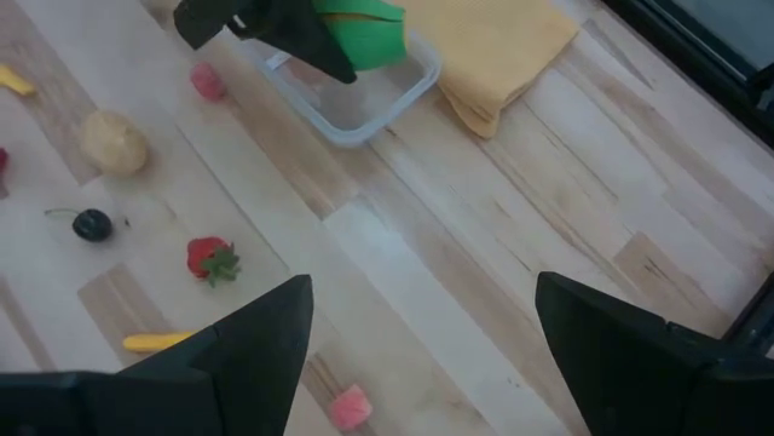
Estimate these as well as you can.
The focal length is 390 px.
Which half of the photo should I crop off to keep the pink fruit at (208,84), right or left? Right.
With y growing downward, would a filter keeping objects whose y is greater than the y of the leafy red strawberry at (213,260) keep the pink fruit at (208,84)? No.
